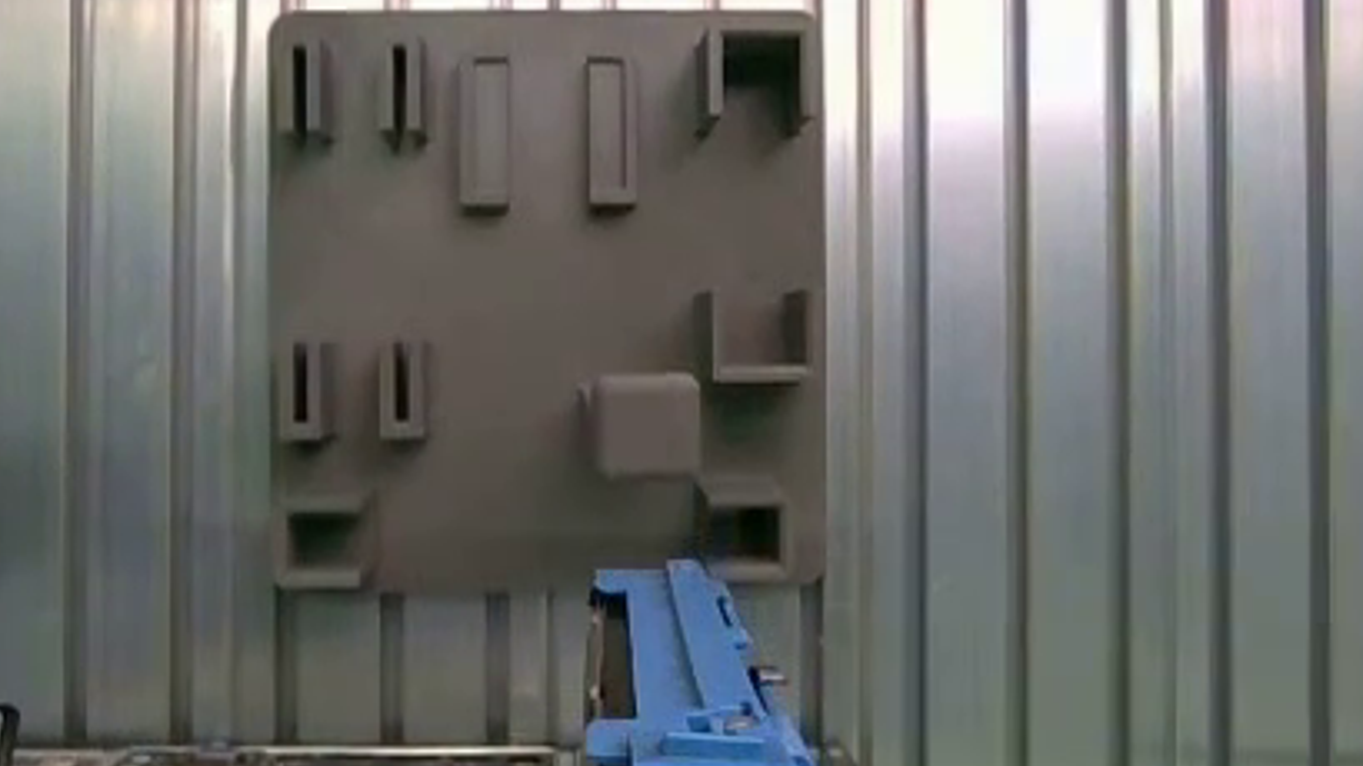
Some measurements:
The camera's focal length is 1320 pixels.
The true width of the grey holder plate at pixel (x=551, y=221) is 7.9 inches.
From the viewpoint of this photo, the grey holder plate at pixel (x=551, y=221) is 19.3 inches away.
